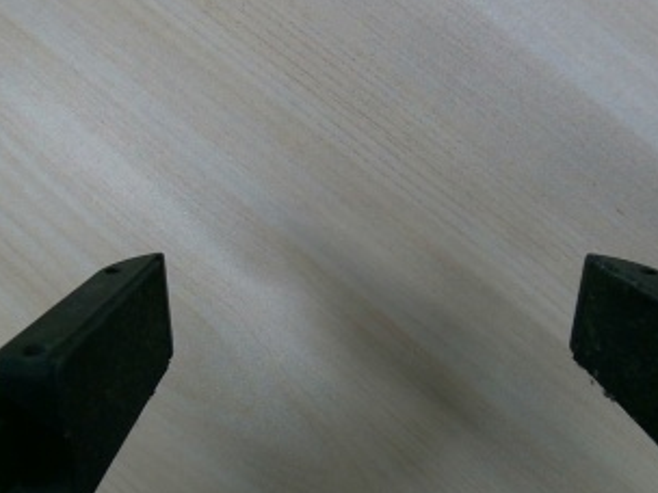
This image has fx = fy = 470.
Query: Looking at this photo, what's the depth of point (x=440, y=72)?
[a] 8.0 centimetres
[b] 12.9 centimetres
Result: [b] 12.9 centimetres
Query: From the camera, how far is point (x=449, y=57)?
[a] 6.1 centimetres
[b] 12.9 centimetres
[c] 2.9 centimetres
[d] 1.4 centimetres
Result: [b] 12.9 centimetres
Query: Find the distance between point (x=48, y=204) and the camera.
[a] 22.6 centimetres
[b] 14.6 centimetres
[c] 35.1 centimetres
Result: [b] 14.6 centimetres
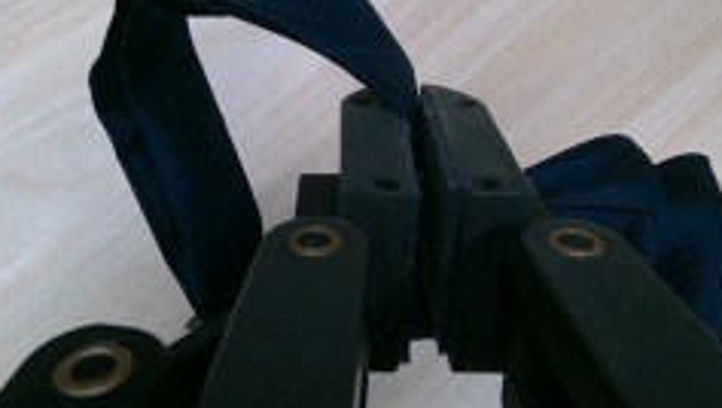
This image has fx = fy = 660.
Query: Looking at this photo, what's the depth of point (x=367, y=123)?
[a] 11.1 centimetres
[b] 16.7 centimetres
Result: [a] 11.1 centimetres
Query: From the camera, how far is point (x=516, y=92)?
[a] 5.2 centimetres
[b] 10.5 centimetres
[c] 42.4 centimetres
[d] 21.1 centimetres
Result: [d] 21.1 centimetres
Query: Find the distance between point (x=56, y=10) and the camera.
[a] 39.3 centimetres
[b] 20.4 centimetres
Result: [b] 20.4 centimetres
